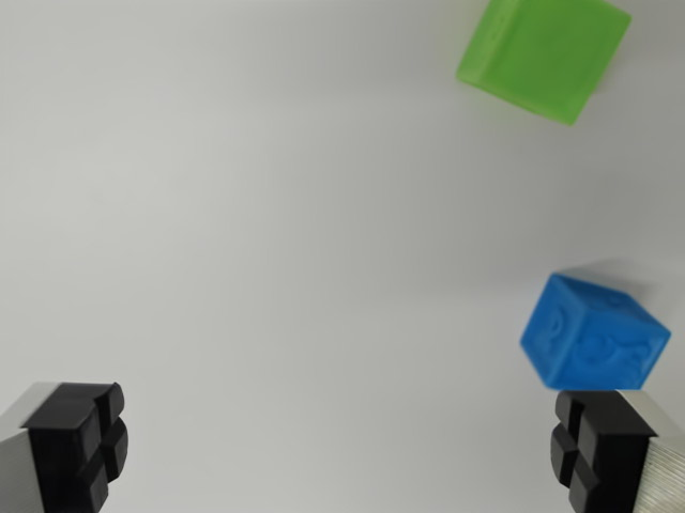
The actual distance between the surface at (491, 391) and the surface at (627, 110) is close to 0.198 metres.
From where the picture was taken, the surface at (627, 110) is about 0.314 metres away.
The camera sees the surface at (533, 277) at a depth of 0.348 metres.
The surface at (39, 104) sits 0.306 metres from the camera.
